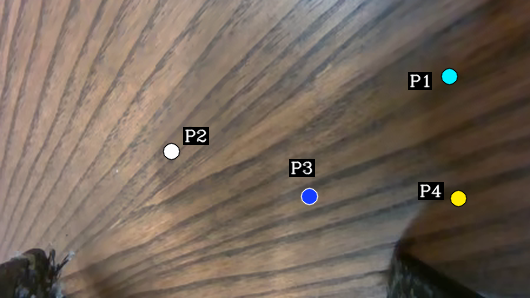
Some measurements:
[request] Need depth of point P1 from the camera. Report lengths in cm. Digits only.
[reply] 7.6
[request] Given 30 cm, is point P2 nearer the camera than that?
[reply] Yep.
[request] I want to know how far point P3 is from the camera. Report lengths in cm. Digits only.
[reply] 10.4
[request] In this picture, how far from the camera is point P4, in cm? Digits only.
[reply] 8.6
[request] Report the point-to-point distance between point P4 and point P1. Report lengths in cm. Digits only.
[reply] 2.7
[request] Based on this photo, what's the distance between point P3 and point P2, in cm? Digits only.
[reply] 4.6
